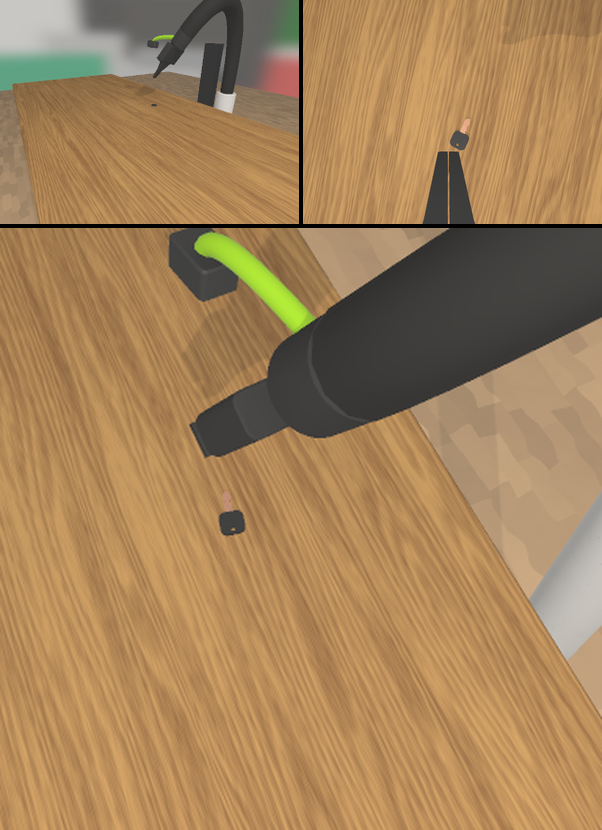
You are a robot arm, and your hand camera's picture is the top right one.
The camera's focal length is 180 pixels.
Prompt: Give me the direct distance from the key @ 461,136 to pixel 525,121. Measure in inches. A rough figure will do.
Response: 3 inches

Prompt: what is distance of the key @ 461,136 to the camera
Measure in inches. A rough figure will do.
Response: 9 inches

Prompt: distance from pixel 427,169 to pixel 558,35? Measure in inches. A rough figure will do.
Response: 9 inches

